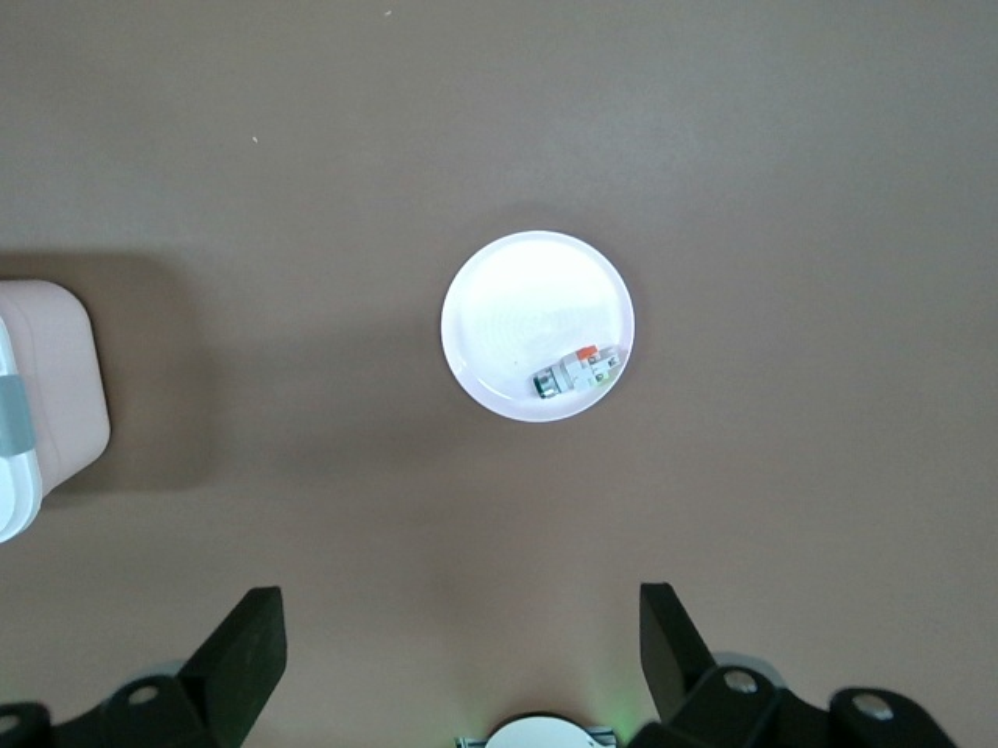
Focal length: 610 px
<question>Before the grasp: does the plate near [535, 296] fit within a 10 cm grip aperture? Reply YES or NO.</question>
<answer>NO</answer>
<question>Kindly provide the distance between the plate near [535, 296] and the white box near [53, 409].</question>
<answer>Approx. 45.0 cm</answer>
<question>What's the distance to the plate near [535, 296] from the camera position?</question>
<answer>Approx. 58.5 cm</answer>
